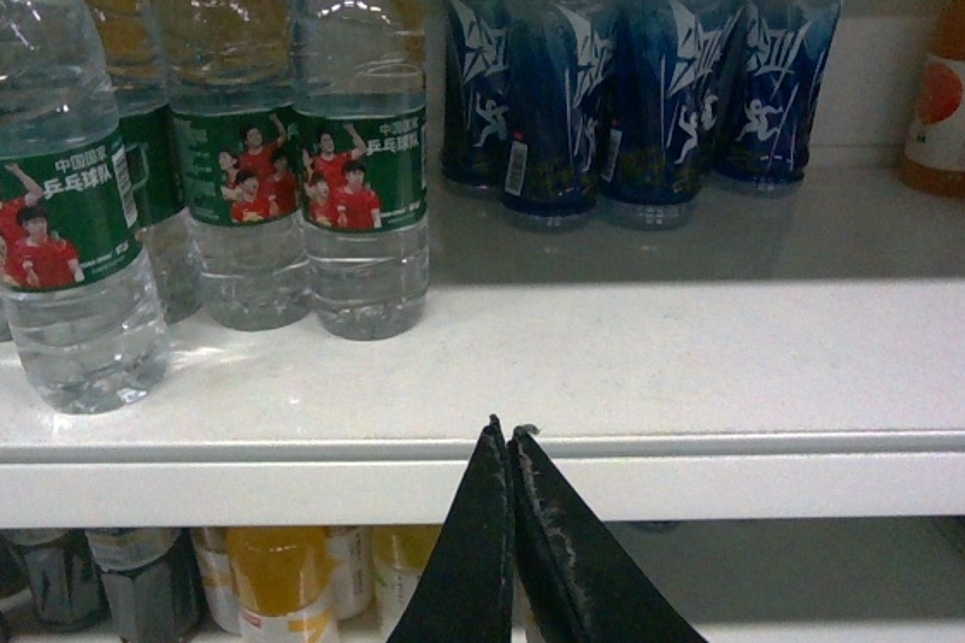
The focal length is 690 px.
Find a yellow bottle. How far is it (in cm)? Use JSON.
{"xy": [278, 562], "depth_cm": 42.6}
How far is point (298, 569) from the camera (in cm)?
43.1
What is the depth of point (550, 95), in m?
0.434
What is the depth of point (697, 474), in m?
0.294
